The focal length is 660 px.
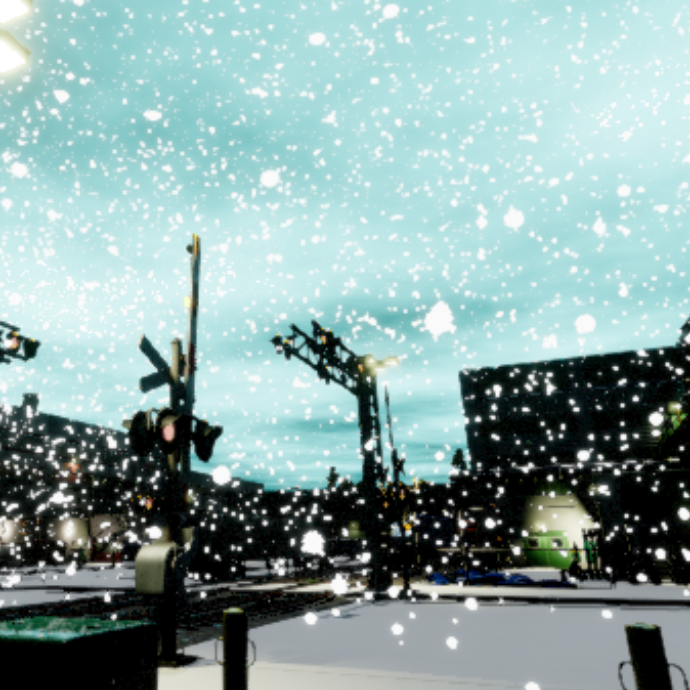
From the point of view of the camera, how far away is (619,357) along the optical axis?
53.3 metres

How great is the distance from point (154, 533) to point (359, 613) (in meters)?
13.9

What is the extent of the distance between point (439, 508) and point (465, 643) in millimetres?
40344

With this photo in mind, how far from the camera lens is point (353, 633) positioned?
15.9 m

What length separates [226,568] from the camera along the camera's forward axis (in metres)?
40.6

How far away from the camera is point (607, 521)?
3587cm

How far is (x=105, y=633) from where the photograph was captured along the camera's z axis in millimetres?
5301

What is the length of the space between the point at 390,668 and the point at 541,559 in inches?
1689

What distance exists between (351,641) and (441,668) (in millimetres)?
3385

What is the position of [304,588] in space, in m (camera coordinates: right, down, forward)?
(-1.95, 9.84, 27.35)

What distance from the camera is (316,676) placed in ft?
30.5

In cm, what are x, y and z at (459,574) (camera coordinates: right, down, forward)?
(475, 1021, 3140)

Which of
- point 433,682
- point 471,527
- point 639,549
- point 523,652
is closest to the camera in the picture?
point 433,682

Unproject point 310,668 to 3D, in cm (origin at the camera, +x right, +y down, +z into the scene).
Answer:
(-60, 459, 969)

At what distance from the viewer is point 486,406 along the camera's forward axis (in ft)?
181

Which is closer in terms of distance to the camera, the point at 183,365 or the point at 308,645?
the point at 183,365

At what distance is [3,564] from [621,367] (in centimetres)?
5093

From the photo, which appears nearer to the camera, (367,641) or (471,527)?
(367,641)

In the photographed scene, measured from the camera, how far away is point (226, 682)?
216 inches

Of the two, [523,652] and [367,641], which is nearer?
[523,652]

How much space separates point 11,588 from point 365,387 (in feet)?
63.1

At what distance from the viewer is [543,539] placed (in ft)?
169

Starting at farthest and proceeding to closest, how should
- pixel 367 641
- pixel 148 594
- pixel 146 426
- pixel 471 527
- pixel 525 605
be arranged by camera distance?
pixel 471 527
pixel 525 605
pixel 367 641
pixel 146 426
pixel 148 594
